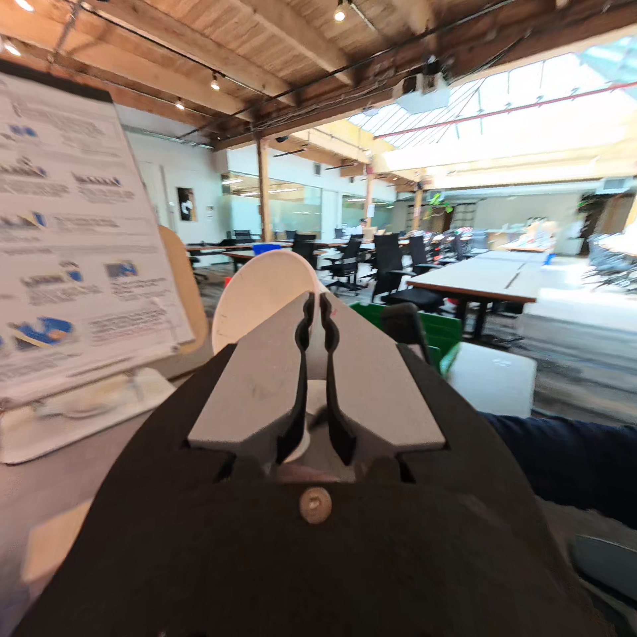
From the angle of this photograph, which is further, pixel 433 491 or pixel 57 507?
pixel 57 507

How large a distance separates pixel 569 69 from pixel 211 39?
5.011 meters

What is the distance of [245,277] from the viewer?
16.6cm

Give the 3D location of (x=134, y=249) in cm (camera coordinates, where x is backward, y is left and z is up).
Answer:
(-43.7, 30.2, 11.2)

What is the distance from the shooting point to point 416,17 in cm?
286.7

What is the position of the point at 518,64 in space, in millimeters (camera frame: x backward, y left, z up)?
(-3111, -2323, 2953)

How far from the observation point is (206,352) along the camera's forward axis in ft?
2.266

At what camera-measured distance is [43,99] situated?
397 mm

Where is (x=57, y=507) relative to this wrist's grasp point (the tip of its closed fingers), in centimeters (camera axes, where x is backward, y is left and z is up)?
(-15.2, 29.7, -23.0)

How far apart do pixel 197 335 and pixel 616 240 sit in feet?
22.849

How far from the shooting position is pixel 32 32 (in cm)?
320.2

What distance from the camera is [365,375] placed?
0.271 ft

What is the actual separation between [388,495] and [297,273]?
0.124 m

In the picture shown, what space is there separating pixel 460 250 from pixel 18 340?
15.735ft

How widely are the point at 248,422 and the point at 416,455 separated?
0.041 meters

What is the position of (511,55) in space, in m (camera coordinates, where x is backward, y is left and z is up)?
(-3.051, -2.199, 2.998)

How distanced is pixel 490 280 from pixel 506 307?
0.264 meters

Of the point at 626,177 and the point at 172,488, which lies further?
the point at 626,177

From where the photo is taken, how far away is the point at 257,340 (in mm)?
97

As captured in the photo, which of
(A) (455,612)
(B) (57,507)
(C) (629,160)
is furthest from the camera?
(C) (629,160)

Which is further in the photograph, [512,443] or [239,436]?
[512,443]

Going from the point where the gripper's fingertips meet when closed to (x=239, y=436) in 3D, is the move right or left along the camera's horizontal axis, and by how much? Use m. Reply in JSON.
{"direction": "left", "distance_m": 0.019}

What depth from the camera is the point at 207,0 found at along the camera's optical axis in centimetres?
299.9

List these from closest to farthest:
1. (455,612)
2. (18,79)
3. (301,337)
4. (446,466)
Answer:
(455,612)
(446,466)
(301,337)
(18,79)

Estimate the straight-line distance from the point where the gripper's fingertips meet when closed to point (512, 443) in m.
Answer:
0.336

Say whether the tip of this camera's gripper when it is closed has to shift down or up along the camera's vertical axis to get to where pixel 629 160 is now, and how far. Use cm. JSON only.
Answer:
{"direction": "up", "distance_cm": 276.0}

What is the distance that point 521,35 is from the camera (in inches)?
116.15
